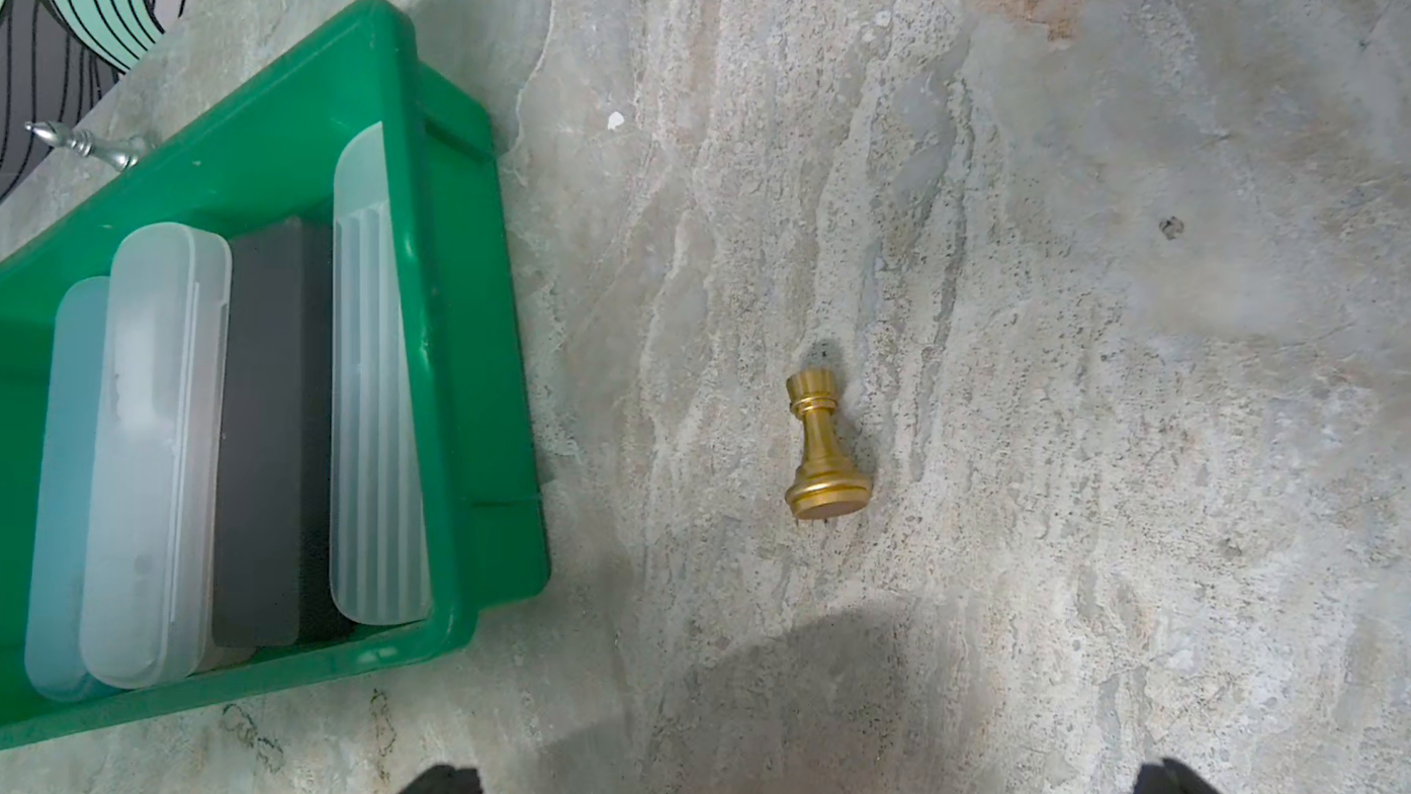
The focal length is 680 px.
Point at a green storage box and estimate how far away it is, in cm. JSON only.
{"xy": [241, 171], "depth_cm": 32.5}
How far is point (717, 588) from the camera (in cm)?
25.7
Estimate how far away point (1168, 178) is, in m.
0.21
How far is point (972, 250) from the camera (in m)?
0.23
